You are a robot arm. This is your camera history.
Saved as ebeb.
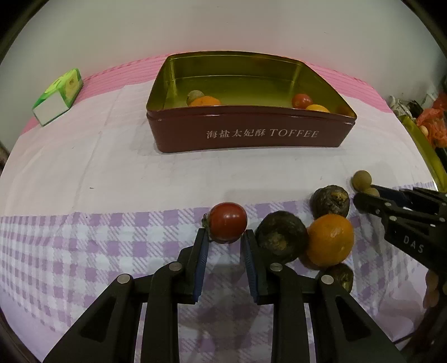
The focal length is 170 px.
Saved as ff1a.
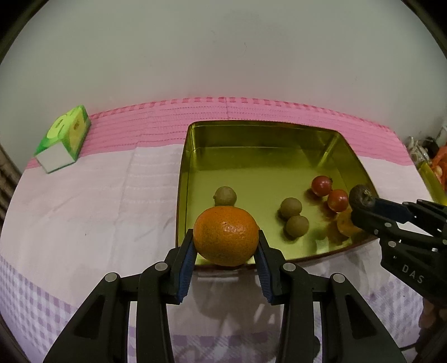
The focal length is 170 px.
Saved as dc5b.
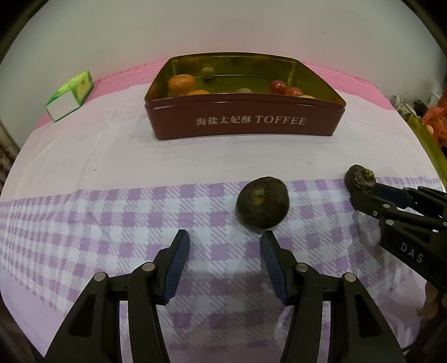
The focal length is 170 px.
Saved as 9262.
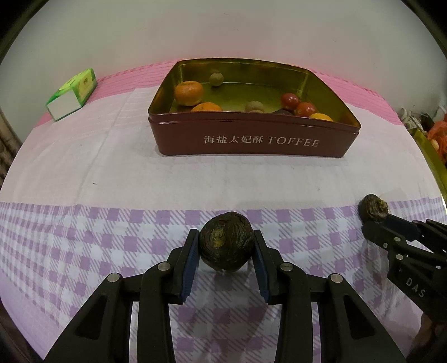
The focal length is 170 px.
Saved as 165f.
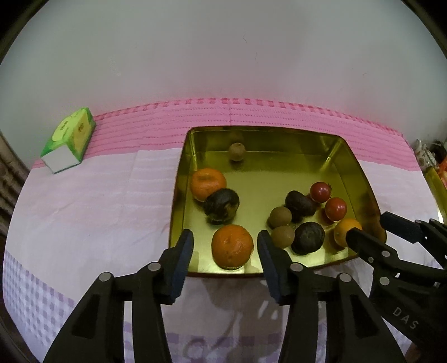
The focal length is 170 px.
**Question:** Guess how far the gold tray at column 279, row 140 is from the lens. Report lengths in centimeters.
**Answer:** The gold tray at column 279, row 140 has a depth from the camera of 23.4cm.

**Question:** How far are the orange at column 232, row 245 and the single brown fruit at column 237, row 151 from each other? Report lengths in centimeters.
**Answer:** The segment joining the orange at column 232, row 245 and the single brown fruit at column 237, row 151 has a length of 13.1cm.

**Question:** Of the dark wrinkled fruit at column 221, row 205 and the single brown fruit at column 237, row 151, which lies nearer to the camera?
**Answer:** Of the dark wrinkled fruit at column 221, row 205 and the single brown fruit at column 237, row 151, the lower depth value goes to the dark wrinkled fruit.

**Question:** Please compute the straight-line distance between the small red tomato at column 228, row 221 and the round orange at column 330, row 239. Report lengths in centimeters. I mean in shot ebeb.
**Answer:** Between the small red tomato at column 228, row 221 and the round orange at column 330, row 239, the distance is 7.2cm.

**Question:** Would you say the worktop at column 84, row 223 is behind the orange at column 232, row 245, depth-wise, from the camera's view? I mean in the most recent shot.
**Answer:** Yes

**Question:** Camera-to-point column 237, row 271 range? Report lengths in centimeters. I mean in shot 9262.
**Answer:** The z-distance from the camera to point column 237, row 271 is 11.8cm.

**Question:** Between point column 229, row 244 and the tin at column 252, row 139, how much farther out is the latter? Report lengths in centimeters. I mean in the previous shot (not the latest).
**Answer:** The depth of the tin at column 252, row 139 minus the depth of point column 229, row 244 comes out to 6.0cm.

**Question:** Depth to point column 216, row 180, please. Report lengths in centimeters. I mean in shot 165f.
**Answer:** From the lens, point column 216, row 180 is about 18.9cm away.

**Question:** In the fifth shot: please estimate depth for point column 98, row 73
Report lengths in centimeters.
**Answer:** Looking through the camera, point column 98, row 73 is about 24.9cm away.

